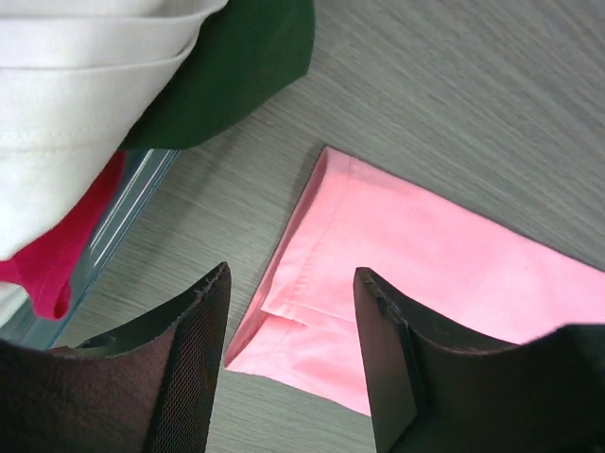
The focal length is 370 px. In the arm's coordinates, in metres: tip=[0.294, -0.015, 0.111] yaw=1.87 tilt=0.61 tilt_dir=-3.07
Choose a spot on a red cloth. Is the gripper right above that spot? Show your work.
Red cloth: at (43, 266)
Spot straight below the gripper: (272, 213)
Offset right in the image ≈ -0.107 m
Offset up in the image ≈ -0.002 m
Image right, in the arm's axes = (cos(yaw), sin(yaw)) = (cos(1.87), sin(1.87)) = (-0.295, 0.956)
Image up, in the arm's axes = (-sin(yaw), cos(yaw)) = (-0.956, -0.295)
Move = offset right × image right + offset up × image up = -0.107 × (-0.295, 0.956) + (-0.002) × (-0.956, -0.295) = (0.033, -0.102) m
New position = tip + move = (0.294, -0.015) + (0.033, -0.102) = (0.327, -0.117) m
Length of the move = √(0.033² + (-0.102)²) = 0.107 m
Lined up (within 0.02 m)? 0.107 ≥ 0.02, so no
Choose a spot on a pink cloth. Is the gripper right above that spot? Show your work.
Pink cloth: at (507, 287)
Spot straight below the gripper: (272, 213)
Offset right in the image ≈ 0.186 m
Offset up in the image ≈ -0.067 m
Image right, in the arm's axes = (cos(yaw), sin(yaw)) = (cos(1.87), sin(1.87)) = (-0.295, 0.956)
Image up, in the arm's axes = (-sin(yaw), cos(yaw)) = (-0.956, -0.295)
Move = offset right × image right + offset up × image up = 0.186 × (-0.295, 0.956) + (-0.067) × (-0.956, -0.295) = (0.009, 0.198) m
New position = tip + move = (0.294, -0.015) + (0.009, 0.198) = (0.303, 0.183) m
Length of the move = √(0.009² + 0.198²) = 0.198 m
Lined up (within 0.02 m)? 0.198 ≥ 0.02, so no
